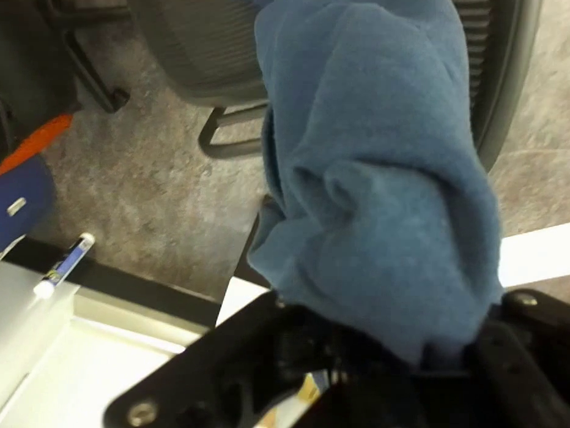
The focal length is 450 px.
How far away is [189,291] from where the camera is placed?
2.095 meters

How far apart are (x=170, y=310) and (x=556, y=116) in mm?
1636

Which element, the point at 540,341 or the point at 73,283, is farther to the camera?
the point at 73,283

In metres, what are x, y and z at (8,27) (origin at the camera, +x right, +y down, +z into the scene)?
(-0.544, -0.367, 0.882)

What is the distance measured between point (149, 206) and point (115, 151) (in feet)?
0.857

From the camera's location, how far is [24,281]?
6.005 feet

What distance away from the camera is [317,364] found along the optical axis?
124mm

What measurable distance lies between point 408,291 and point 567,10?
131.2 cm

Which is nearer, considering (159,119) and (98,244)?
(159,119)

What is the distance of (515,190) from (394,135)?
4.944 feet

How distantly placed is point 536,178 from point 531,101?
267 mm

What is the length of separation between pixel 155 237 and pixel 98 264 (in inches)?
14.50

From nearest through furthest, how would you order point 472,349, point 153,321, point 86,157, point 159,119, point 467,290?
point 472,349 < point 467,290 < point 159,119 < point 86,157 < point 153,321

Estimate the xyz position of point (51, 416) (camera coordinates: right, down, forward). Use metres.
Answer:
(-0.879, 0.762, 1.690)

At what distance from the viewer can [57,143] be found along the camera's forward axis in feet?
5.743

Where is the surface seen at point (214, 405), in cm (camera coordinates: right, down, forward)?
(-1.4, 3.7, 8.7)

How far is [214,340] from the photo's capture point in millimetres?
105

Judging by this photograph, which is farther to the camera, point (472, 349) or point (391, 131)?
point (391, 131)

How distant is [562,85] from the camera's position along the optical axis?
122.4cm

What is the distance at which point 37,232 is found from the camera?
2.049 m

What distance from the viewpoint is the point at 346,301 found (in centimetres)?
11.5

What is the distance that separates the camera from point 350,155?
4.70 inches

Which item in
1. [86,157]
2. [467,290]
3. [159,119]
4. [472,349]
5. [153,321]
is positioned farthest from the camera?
[153,321]
